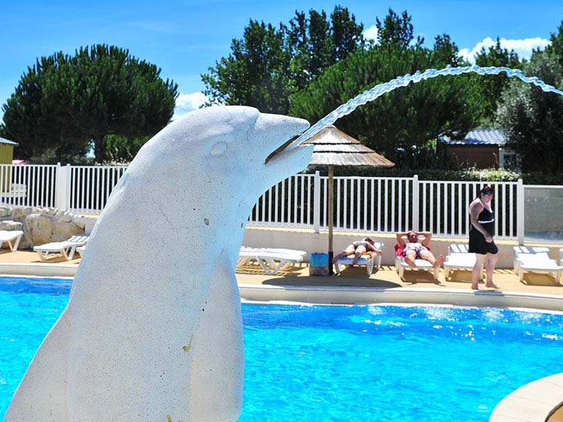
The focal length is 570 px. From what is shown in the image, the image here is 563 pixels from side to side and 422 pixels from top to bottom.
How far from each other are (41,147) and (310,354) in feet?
89.8

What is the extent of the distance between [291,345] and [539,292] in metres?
4.49

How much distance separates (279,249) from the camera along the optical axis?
12019 millimetres

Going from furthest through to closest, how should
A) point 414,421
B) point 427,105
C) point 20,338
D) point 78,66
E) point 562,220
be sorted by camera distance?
1. point 78,66
2. point 427,105
3. point 562,220
4. point 20,338
5. point 414,421

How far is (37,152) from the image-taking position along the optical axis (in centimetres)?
3144

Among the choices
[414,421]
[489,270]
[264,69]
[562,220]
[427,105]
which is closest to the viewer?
[414,421]

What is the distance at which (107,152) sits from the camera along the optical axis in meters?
40.9

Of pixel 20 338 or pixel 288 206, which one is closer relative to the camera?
pixel 20 338

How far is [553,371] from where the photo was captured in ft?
21.3

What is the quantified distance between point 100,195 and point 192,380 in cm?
1278

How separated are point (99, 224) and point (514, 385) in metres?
5.05

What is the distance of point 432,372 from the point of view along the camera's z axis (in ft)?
20.5

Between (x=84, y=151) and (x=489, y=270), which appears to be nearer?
(x=489, y=270)

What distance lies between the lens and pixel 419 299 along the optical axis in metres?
9.09

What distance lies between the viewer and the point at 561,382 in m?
4.84

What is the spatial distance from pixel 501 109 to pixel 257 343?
65.5ft

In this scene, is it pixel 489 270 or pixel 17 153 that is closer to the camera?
pixel 489 270

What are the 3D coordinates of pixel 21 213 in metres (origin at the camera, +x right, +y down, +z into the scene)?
(-6.50, 0.06, 13.72)

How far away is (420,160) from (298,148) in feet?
72.3

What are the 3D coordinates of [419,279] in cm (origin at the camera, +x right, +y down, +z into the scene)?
(247, 124, 1060)

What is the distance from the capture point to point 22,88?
98.4ft

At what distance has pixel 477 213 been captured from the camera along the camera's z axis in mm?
9255

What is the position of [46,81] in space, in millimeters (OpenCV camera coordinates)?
(-12299, -6766, 28817)
